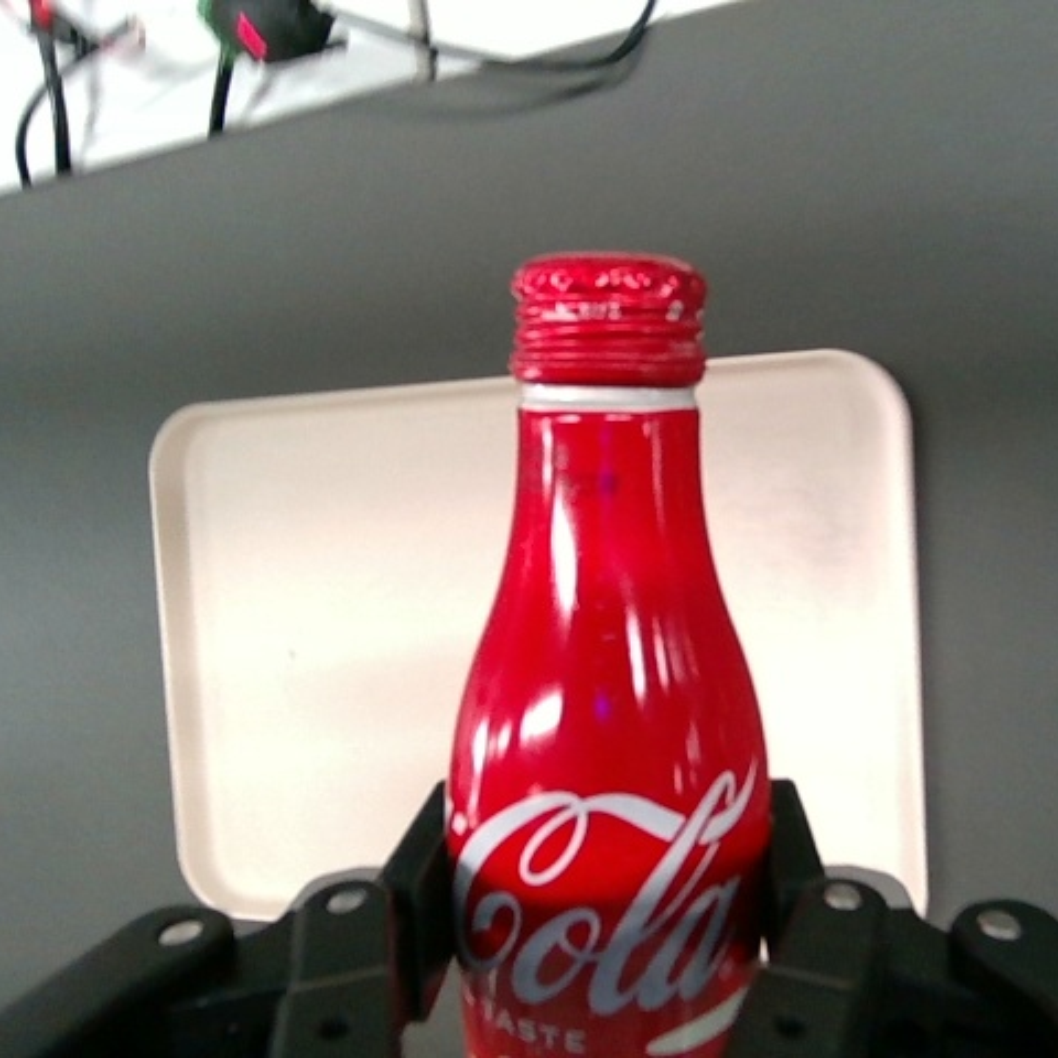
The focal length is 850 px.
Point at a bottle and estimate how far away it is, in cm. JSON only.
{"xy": [607, 781], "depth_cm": 10.6}
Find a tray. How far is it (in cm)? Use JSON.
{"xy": [331, 523], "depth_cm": 43.0}
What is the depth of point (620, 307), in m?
0.11
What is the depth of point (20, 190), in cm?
47.0
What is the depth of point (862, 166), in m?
0.37
